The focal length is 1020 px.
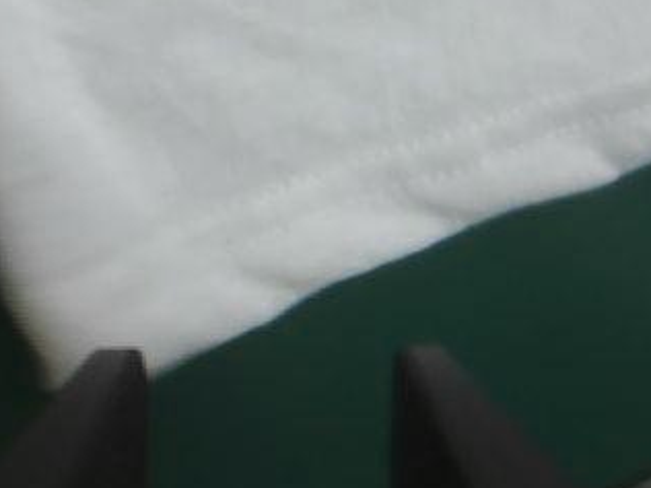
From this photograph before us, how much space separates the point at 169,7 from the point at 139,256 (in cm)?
4.0

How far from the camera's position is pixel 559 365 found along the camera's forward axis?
0.198 meters

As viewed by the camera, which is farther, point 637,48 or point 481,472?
point 637,48

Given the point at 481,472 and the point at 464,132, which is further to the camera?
the point at 464,132

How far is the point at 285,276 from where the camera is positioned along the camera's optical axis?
0.560 feet

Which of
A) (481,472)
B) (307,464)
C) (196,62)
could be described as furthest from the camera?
(307,464)

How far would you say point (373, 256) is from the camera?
175 millimetres

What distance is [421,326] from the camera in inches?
7.26

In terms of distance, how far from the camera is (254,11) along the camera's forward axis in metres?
0.150

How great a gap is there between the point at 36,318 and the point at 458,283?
0.240 feet

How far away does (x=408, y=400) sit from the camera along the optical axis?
0.109 m

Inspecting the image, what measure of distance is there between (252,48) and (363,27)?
1.8 centimetres

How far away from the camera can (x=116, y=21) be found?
0.472ft

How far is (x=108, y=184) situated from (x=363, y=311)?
0.170ft

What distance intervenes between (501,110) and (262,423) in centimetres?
6.8

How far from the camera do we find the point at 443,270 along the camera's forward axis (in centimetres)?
18.1

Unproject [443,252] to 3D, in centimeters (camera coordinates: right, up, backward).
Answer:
(2.1, -0.1, -18.0)

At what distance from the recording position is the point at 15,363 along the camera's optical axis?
0.532 feet

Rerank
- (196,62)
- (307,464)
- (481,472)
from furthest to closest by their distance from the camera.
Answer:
(307,464) → (196,62) → (481,472)

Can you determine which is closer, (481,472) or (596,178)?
(481,472)

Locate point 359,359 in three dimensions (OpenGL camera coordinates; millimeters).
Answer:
(6, -20, -183)

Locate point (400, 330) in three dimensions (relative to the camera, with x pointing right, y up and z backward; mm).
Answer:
(13, -15, -183)

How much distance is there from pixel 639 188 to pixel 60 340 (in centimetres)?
10.5
